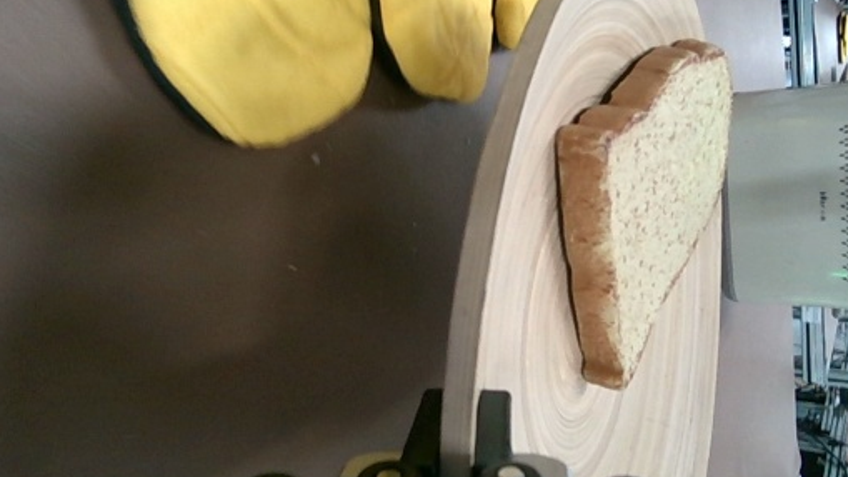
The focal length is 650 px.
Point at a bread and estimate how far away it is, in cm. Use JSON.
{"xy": [642, 159], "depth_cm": 23.6}
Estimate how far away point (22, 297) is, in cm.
15.7
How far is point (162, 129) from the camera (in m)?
0.188
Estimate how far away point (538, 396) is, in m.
0.223
